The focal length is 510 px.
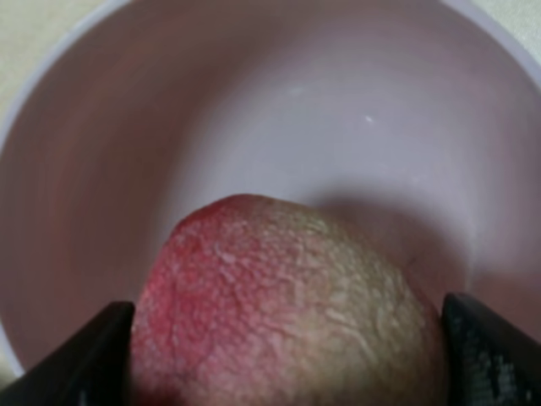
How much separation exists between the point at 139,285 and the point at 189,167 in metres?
0.044

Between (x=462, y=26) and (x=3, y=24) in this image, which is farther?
(x=3, y=24)

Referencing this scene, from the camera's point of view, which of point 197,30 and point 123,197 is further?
point 123,197

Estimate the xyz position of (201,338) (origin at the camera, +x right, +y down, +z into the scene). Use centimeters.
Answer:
(-1.2, 2.3, 8.7)

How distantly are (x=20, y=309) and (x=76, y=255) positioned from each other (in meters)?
0.024

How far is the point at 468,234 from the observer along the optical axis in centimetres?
17.0

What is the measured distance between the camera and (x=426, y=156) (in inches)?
6.81

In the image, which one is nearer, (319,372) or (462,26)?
(319,372)

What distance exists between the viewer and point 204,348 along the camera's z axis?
0.282 feet

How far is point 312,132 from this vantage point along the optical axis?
0.589 ft

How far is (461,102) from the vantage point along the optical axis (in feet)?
0.501

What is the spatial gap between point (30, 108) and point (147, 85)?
3.6 cm

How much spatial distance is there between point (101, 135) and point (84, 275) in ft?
0.141

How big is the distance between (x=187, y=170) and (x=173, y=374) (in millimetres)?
102

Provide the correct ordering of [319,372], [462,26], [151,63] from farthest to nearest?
[151,63] > [462,26] > [319,372]

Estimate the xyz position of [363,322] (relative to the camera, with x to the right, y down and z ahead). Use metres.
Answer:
(0.016, 0.021, 0.089)

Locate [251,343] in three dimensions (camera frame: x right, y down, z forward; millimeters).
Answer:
(-3, 23, 84)

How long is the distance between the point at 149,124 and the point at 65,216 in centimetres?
3.7

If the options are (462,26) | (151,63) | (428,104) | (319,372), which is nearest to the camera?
(319,372)

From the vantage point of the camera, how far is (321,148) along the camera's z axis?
7.15 inches

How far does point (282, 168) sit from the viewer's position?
18.5 centimetres

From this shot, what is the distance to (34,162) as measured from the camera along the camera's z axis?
0.416 ft

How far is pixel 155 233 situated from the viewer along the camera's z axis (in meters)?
0.182
